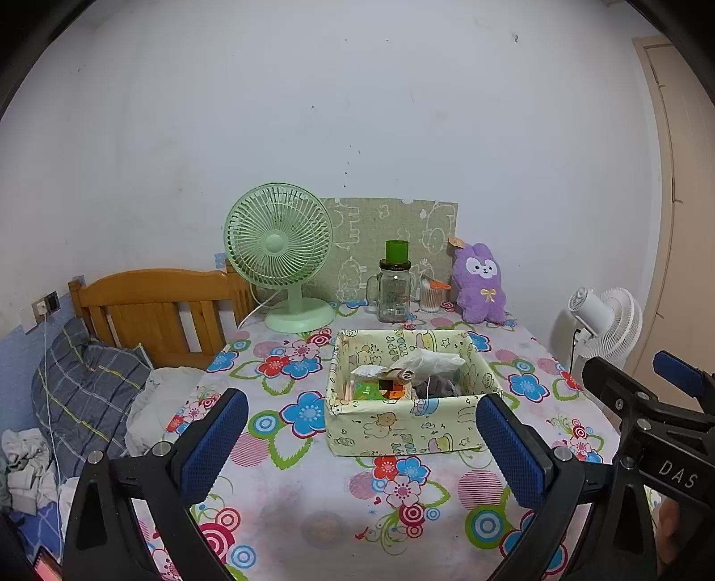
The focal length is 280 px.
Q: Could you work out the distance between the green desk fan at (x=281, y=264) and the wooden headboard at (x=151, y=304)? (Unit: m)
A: 0.604 metres
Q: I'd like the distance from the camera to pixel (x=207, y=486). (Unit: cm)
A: 6.7 centimetres
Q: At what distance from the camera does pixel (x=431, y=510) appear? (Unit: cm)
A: 23.2 centimetres
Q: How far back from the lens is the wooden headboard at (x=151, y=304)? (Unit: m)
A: 0.733 metres
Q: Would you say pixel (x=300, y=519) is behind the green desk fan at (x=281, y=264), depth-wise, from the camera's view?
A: no
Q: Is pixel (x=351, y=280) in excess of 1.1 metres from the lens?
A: no
